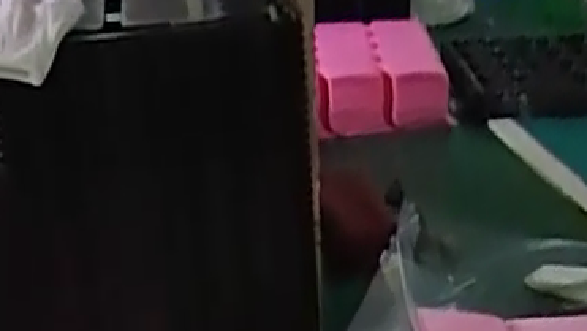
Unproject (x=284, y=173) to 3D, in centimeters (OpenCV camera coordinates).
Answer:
(-0.8, 0.7, 88.1)

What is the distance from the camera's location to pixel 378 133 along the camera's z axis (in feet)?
5.90

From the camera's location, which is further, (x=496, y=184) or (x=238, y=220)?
(x=496, y=184)

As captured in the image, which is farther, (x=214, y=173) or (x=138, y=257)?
(x=138, y=257)

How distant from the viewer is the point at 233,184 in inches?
35.51

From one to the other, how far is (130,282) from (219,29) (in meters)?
0.50

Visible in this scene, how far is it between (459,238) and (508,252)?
13.23 inches

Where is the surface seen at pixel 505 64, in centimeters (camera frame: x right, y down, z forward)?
(51.4, -24.5, 239.1)

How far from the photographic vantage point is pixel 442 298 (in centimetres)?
106.9

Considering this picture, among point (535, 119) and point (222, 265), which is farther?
point (535, 119)

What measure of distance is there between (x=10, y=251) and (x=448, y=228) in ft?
2.15

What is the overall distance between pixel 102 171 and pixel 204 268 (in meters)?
0.22

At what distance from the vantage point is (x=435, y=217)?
135.3cm

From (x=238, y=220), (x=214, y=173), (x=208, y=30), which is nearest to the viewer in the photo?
(x=208, y=30)

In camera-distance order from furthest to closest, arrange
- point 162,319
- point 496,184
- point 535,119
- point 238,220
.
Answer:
point 535,119
point 496,184
point 162,319
point 238,220

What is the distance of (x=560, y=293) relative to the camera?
110.9 cm

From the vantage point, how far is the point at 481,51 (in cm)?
253.0

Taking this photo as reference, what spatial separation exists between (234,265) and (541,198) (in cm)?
57.9

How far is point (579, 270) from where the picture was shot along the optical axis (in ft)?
3.63

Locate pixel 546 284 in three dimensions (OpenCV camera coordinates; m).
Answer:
(0.282, 0.132, 1.095)

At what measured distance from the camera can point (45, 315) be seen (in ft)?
3.44

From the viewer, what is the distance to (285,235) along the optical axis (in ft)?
3.24

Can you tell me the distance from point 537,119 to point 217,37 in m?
1.26
